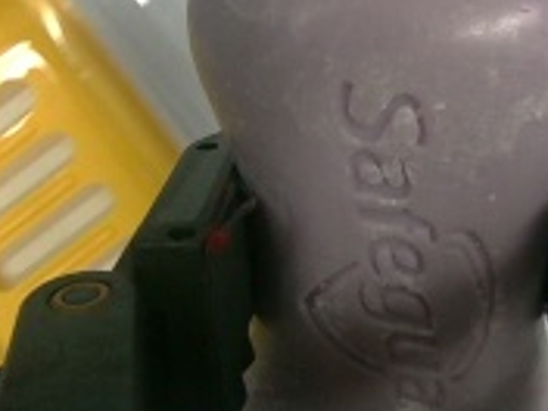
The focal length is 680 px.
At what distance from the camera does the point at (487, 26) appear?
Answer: 6.1 cm
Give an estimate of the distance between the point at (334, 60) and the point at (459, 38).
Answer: 1.2 cm
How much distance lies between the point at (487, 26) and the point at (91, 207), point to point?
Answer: 14.5 cm
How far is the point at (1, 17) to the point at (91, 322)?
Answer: 13.0 cm
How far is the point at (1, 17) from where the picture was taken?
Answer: 17.2 cm
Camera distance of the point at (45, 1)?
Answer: 15.5 cm
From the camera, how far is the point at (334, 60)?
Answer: 6.6 cm
